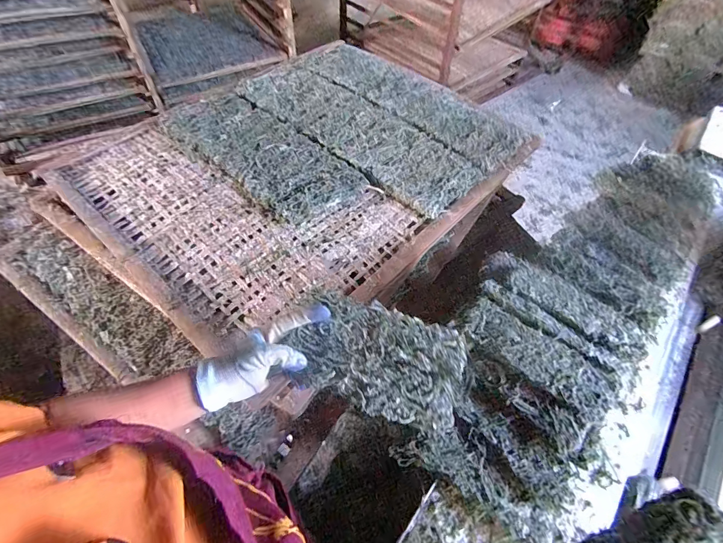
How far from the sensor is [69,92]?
2.007 metres

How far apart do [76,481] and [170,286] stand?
1.510 feet

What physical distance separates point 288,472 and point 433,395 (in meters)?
0.297

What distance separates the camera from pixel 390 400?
42.8cm

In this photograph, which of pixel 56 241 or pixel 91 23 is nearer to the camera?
pixel 56 241

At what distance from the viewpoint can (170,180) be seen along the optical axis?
81.4cm

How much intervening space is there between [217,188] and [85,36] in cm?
183.4

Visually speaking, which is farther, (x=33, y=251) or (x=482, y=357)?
(x=33, y=251)

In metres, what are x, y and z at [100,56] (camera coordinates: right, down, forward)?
(-1.413, -1.160, 1.969)

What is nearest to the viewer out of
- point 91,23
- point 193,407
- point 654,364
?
point 193,407

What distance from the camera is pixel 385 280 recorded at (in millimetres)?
674

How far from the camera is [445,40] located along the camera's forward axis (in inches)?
82.01

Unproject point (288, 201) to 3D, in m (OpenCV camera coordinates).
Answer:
(-0.150, -0.144, 0.747)

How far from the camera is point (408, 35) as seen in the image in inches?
94.74

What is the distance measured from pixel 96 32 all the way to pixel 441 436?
2478mm

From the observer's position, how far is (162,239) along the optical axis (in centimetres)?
71.7

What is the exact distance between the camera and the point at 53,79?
195.1 centimetres

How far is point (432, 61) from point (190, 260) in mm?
2312

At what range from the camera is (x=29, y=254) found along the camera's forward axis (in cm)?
77.3

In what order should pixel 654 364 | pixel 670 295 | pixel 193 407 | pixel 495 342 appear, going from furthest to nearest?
pixel 670 295
pixel 654 364
pixel 495 342
pixel 193 407

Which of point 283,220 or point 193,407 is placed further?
point 283,220

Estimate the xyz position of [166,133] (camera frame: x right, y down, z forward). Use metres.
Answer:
(-0.497, -0.350, 0.926)

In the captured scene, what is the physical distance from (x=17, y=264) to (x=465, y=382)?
92.0 cm
